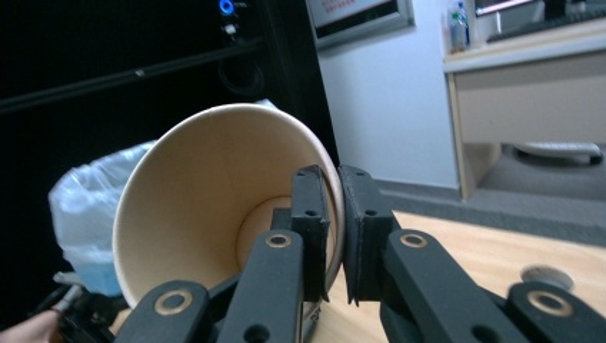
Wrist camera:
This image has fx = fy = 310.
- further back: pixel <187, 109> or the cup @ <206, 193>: Pixel <187, 109>.
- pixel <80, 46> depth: 1.1 metres.
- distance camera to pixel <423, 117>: 1.5 metres.
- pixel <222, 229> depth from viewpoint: 0.2 metres.
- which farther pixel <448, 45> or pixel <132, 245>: Pixel <448, 45>.
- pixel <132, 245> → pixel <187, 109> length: 1.4 metres.
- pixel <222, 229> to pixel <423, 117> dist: 1.5 metres.
